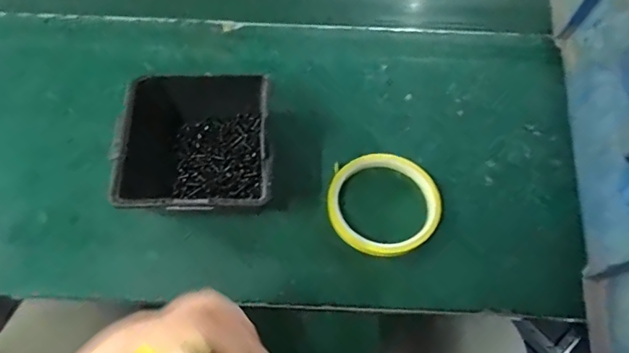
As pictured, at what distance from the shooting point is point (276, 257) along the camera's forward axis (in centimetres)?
39.1

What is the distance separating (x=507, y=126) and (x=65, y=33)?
45.1cm

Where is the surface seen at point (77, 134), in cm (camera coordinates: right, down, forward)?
(-22.0, -3.9, 43.7)

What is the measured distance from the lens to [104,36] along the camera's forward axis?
479 mm

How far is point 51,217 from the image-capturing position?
402 millimetres

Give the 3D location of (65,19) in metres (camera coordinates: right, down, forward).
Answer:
(-0.259, -0.163, 0.491)

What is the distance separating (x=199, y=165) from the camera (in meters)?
0.414

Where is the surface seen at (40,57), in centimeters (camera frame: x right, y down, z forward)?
(-27.5, -12.0, 47.4)

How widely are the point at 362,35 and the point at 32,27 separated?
0.339 metres

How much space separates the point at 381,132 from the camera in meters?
0.445

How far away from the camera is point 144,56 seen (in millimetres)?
468

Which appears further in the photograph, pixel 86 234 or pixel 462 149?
pixel 462 149

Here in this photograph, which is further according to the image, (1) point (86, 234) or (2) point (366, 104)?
(2) point (366, 104)

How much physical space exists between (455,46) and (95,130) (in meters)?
0.361

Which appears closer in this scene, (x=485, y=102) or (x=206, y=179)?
(x=206, y=179)

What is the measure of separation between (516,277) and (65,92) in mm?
445

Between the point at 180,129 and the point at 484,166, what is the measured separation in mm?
276

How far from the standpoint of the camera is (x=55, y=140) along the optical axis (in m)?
0.436

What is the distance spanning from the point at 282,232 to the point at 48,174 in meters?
0.217

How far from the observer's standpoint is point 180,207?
343 millimetres

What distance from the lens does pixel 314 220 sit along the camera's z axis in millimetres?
404
